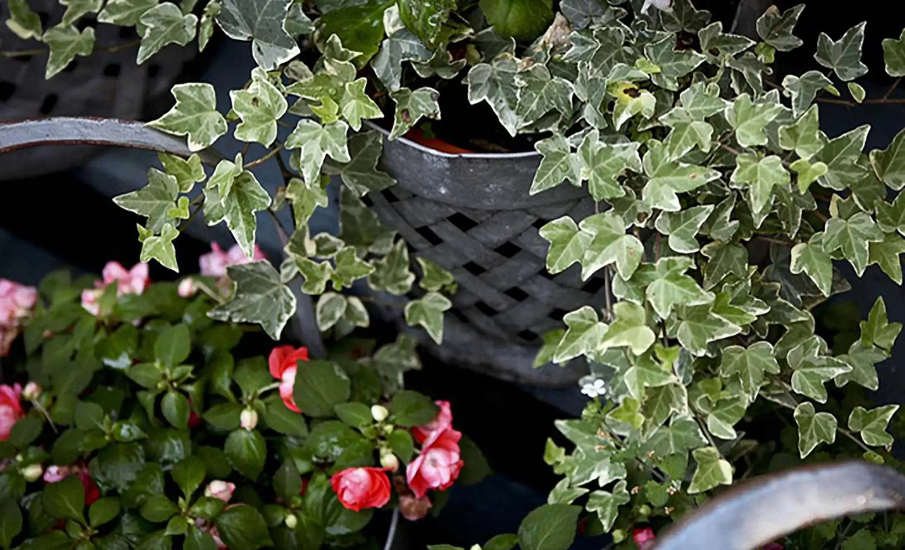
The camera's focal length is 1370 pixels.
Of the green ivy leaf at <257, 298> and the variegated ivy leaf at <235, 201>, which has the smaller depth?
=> the variegated ivy leaf
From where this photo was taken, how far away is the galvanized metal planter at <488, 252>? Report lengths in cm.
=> 93.1 cm
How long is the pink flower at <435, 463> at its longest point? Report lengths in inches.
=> 2.0 in
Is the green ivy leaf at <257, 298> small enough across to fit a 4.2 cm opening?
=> no
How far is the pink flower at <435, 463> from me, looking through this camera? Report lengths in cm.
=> 91.2 cm
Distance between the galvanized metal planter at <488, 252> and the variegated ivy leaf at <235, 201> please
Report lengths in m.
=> 0.205 m
